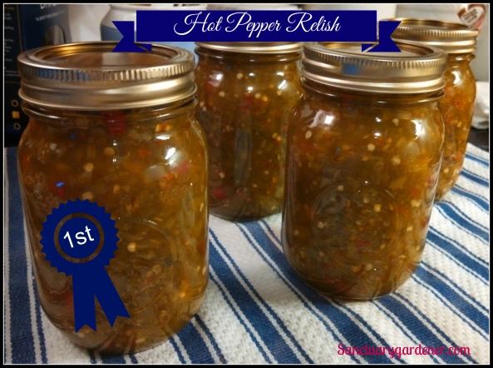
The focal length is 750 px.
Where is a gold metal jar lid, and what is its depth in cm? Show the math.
Location: (104, 77)
Edge pixels: (21, 77), (192, 77)
Size in pixels = 192 - 21 = 171 px
True size ≈ 7.0 cm
Distance = focal length · true size / size in pixels = 750 · 7.0 / 171 = 30.7 cm
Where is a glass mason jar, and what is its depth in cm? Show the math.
Location: (123, 175)
Edge pixels: (93, 42), (148, 347)
Size in pixels = √((148 - 93)² + (347 - 42)²) = 310 px
True size ≈ 13.1 cm
Distance = focal length · true size / size in pixels = 750 · 13.1 / 310 = 31.7 cm
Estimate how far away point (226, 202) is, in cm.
45.6
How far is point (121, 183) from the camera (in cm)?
31.0
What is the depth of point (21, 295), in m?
0.375
